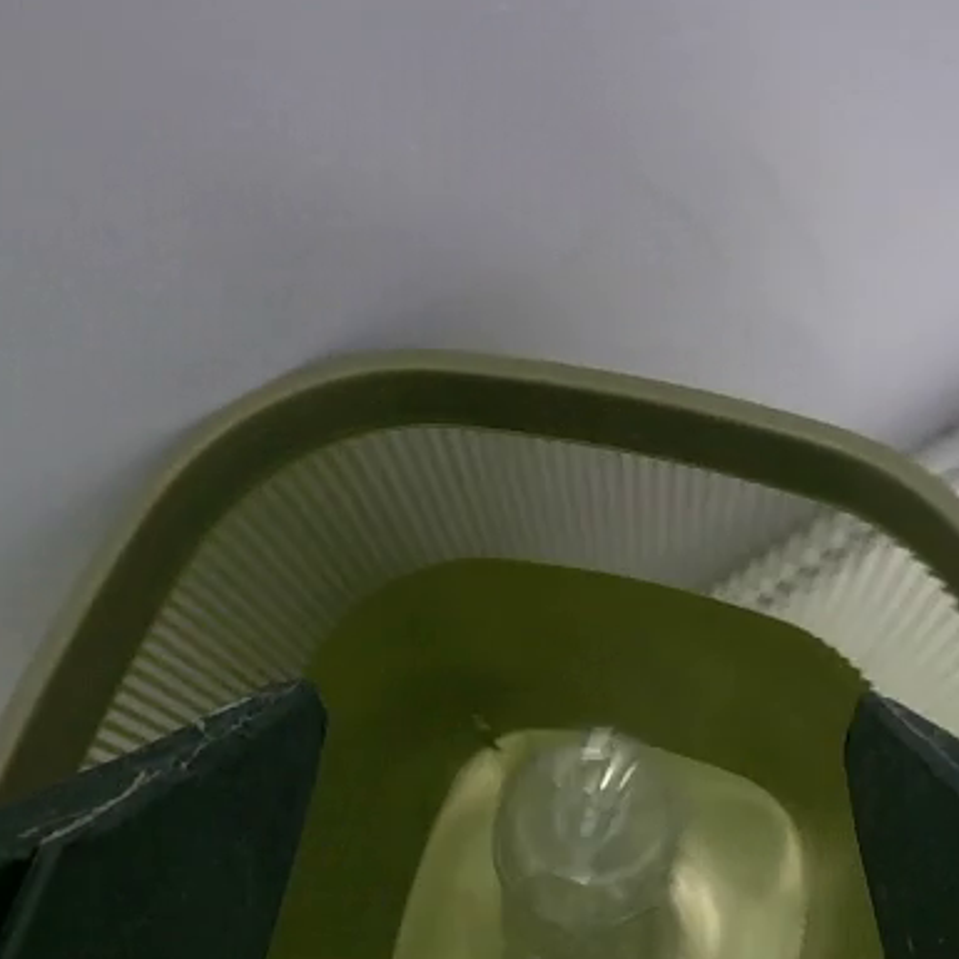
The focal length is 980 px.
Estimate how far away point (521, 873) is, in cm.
46.8
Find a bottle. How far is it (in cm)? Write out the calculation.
Position in the image: (589, 813)
Edge pixels: (501, 894), (668, 894)
Span in pixels = 668 − 501 = 167 px
Real span ≈ 8.2 cm
Depth = focal length × real span ÷ span in pixels = 980 × 8.2 ÷ 167 = 48.1 cm
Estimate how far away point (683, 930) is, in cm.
49.8
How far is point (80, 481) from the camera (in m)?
0.264
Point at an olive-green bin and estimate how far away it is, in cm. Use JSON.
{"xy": [501, 551], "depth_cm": 36.6}
